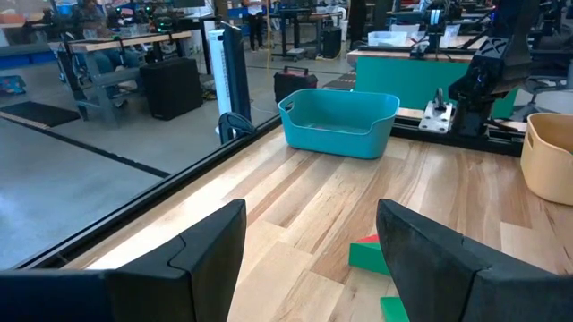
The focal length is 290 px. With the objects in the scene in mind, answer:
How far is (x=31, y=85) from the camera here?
443.0 centimetres

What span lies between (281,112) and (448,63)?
39.06 inches

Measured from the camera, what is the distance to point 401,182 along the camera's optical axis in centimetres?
43.4

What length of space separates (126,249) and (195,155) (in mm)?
2287

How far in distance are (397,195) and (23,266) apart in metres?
0.440

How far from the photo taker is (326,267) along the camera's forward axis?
0.980 feet

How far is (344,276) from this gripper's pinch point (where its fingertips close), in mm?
206

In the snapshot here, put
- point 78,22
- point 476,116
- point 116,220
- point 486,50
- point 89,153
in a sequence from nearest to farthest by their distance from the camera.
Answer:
point 116,220, point 486,50, point 476,116, point 89,153, point 78,22

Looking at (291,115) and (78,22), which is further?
(78,22)

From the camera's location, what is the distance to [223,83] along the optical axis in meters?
2.686

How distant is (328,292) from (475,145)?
16.05 inches

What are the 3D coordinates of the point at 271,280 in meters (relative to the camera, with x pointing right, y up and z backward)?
(-0.016, -0.116, -0.288)

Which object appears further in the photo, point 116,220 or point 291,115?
point 291,115

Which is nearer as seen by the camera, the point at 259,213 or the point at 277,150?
the point at 259,213

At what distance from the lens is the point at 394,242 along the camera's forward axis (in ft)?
0.301

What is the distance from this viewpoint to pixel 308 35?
4888mm

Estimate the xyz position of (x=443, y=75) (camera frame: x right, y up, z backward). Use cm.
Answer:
(64.3, 36.5, -119.4)

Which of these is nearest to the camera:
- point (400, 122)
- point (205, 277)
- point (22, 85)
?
point (205, 277)

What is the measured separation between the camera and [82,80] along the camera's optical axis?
3306mm

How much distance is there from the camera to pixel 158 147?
2.702m

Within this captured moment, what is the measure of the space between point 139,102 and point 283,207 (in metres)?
4.124

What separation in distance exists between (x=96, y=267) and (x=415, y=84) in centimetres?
135.3

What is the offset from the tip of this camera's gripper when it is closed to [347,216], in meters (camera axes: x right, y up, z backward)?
(0.066, -0.048, -0.261)

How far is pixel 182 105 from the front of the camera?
342.8 centimetres

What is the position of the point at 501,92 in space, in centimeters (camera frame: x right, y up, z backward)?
(35.1, 11.7, -47.2)

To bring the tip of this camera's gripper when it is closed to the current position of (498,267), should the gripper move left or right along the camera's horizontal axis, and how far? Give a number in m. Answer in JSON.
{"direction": "right", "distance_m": 0.033}

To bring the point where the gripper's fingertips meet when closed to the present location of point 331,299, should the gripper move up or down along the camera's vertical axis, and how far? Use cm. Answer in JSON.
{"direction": "down", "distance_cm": 10.6}
